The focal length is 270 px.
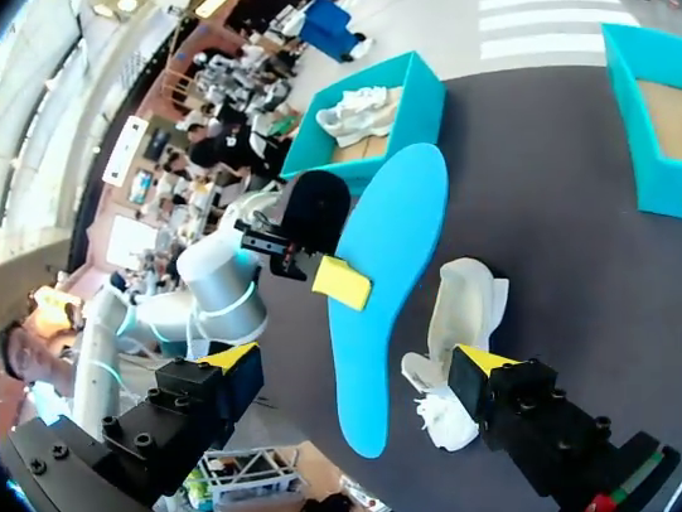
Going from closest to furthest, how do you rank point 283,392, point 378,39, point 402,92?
point 402,92 < point 283,392 < point 378,39

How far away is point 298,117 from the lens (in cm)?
273.5

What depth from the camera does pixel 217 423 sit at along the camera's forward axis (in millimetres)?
66

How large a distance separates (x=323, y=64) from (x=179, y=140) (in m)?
4.431

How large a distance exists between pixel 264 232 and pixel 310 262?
0.193 ft

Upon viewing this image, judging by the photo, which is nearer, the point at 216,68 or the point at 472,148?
the point at 472,148

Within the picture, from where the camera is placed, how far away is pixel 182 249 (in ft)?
7.955

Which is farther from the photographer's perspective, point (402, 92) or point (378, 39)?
point (378, 39)

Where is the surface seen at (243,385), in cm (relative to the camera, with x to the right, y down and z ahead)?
(-3.8, 5.0, 9.0)

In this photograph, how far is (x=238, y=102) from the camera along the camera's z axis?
3.996 metres

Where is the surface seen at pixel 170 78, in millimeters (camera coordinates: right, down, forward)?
(-4502, -4515, 4655)

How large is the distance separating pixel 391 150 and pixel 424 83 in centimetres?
21.1

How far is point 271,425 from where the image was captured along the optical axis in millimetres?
753

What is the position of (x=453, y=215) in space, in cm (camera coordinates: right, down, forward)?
(20.3, -7.4, 44.7)

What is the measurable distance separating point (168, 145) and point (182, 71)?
2.021 m

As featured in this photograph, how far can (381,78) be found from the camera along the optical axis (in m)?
0.543

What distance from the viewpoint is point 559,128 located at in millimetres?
309

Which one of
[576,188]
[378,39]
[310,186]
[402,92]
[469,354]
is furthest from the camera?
[378,39]

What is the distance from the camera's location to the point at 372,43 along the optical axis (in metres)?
2.359

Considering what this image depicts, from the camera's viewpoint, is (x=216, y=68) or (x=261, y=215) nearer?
(x=261, y=215)

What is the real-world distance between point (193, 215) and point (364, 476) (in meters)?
2.604

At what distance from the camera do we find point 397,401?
0.430 meters

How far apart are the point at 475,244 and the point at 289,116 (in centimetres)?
305.3
